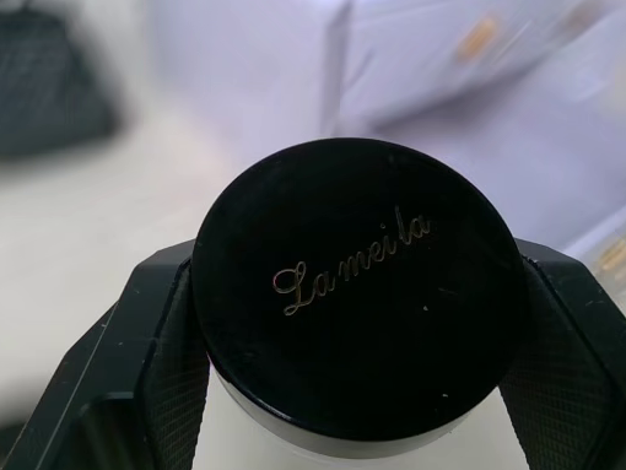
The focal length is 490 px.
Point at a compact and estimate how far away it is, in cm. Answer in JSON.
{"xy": [359, 291], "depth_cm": 7.4}
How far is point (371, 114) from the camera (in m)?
0.216
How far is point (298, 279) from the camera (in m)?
0.074
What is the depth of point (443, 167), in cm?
8.2
